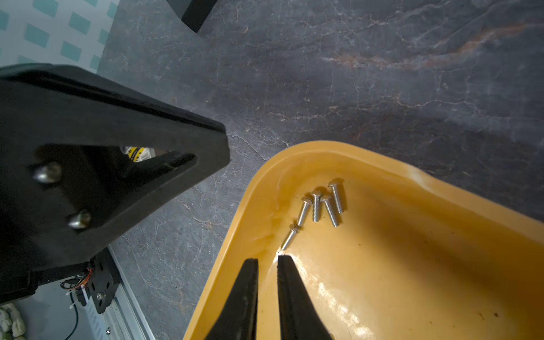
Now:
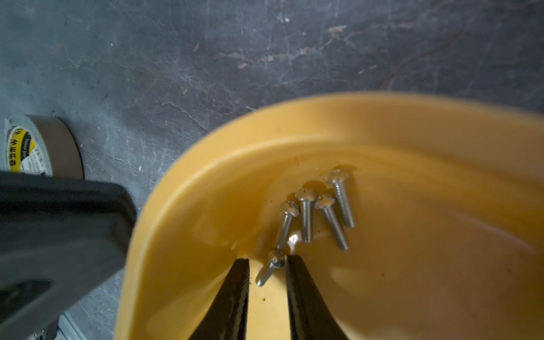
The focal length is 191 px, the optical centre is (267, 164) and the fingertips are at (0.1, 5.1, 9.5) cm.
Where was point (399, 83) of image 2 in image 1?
[362, 135]
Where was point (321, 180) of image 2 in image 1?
[325, 186]
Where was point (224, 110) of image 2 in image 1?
[269, 142]
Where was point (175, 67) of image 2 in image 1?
[243, 117]
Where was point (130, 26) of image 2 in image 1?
[220, 93]
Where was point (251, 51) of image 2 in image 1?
[288, 113]
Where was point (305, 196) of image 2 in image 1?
[316, 193]
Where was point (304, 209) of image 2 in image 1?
[315, 201]
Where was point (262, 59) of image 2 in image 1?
[294, 118]
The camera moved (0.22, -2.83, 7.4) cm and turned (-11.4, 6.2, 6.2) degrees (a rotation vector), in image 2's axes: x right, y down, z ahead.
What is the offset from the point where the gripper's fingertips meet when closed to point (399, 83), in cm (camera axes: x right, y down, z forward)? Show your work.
Same point in image 1: (362, 135)
Lens distortion: small
With the camera's turn undone = (362, 135) rotated by (11.4, -6.2, -6.2) degrees = (336, 87)
Shift in x = 336 - 399 = -63 px
Pixels from centre = 336 - 267 = 69 px
Depth = (focal length × move right - pixels from centre × move ahead) / shift = (191 × 0.22 - 69 × 7.4) / (-63) = (42.02 - 510.6) / (-63) = -468.58 / (-63) = 7.4 cm
Right of the camera ≈ 5.2 cm
Down from the camera ≈ -3.0 cm
From the fingertips = (right, down, depth) - fingertips = (5.2, -3.0, 7.4) - (0.1, 5.1, 9.5) = (5.1, -8.1, -2.1) cm
Would the fingertips close on that exact spot? no
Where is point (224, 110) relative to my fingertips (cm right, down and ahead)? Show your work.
Same point in image 1: (269, 142)
Lens distortion: small
With the camera's turn undone = (269, 142) rotated by (11.4, -6.2, -6.2) degrees = (243, 103)
Shift in x = 243 - 224 = 19 px
Pixels from centre = 243 - 267 = -24 px
Depth = (focal length × move right - pixels from centre × move ahead) / shift = (191 × 0.22 - (-24) × 7.4) / 19 = (42.02 - (-177.6)) / 19 = 219.62 / 19 = 11.6 cm
Right of the camera ≈ -2.6 cm
Down from the camera ≈ -3.0 cm
From the fingertips = (right, down, depth) - fingertips = (-2.6, -3.0, 11.6) - (0.1, 5.1, 9.5) = (-2.7, -8.1, 2.1) cm
Would the fingertips close on that exact spot? no
